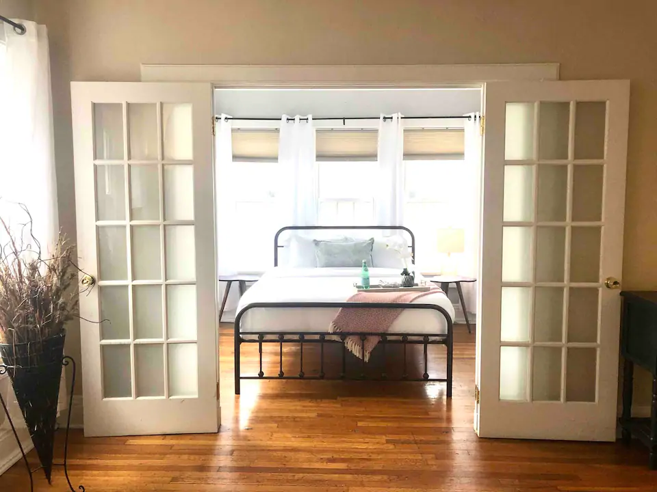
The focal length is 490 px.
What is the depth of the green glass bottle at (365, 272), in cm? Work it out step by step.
Edges: (363, 260), (365, 288)
Actual size ≈ 24.4 cm
Size in pixels = √((365 - 363)² + (288 - 260)²) = 28 px
Distance from the camera = focal length × actual size / size in pixels = 490 × 24.4 / 28 = 427.0 cm
